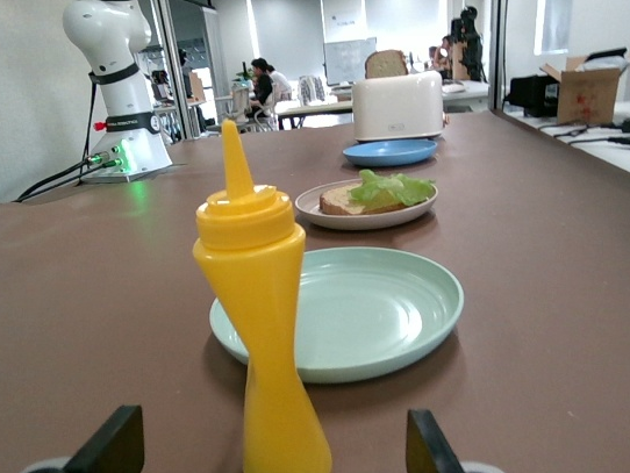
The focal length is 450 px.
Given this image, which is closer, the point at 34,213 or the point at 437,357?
the point at 437,357

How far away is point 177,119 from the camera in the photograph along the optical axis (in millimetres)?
1813

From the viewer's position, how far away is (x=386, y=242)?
0.528m

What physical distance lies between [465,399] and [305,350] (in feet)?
0.373

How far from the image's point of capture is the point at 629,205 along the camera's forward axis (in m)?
0.562

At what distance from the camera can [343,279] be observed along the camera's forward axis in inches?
16.68

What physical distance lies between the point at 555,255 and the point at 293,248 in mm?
372

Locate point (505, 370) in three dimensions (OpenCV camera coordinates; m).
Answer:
(0.123, 0.087, 0.290)

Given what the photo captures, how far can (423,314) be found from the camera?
1.150 feet

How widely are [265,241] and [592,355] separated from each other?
0.253 meters

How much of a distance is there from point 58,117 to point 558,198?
4.479 ft

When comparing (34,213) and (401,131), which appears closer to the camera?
(34,213)

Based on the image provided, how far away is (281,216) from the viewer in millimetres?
170

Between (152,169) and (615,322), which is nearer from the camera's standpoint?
(615,322)

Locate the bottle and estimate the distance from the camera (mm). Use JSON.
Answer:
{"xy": [260, 323], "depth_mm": 172}

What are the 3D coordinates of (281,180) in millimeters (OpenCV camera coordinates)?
(-67, -110, 901)

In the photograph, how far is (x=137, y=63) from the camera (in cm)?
110.1

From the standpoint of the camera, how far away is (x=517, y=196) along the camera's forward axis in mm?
640
